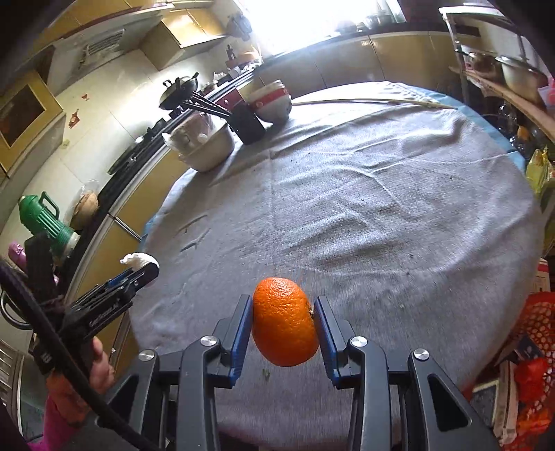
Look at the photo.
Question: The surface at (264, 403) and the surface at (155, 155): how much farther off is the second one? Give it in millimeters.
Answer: 506 mm

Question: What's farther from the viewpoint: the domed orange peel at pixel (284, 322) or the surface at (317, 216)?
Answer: the surface at (317, 216)

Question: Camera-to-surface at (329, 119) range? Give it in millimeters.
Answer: 413 mm

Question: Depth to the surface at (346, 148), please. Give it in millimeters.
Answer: 320 mm

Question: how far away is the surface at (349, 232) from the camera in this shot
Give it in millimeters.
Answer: 226 mm

